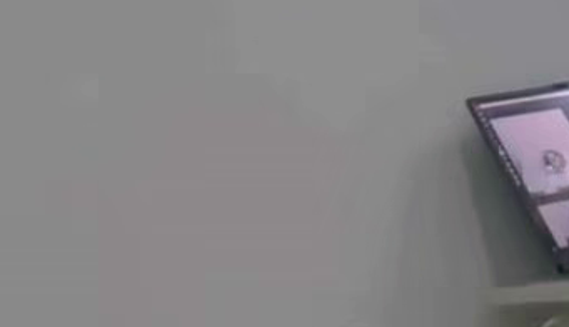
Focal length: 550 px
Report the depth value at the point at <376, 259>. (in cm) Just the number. 74.3
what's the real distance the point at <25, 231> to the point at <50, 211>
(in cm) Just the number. 3.8
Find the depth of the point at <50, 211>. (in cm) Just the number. 63.7
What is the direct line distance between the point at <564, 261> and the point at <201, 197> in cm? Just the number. 43.9
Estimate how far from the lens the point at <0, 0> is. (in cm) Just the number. 68.2
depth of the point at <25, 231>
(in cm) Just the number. 62.3
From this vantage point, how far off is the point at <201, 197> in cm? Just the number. 69.6
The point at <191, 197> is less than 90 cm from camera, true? Yes.
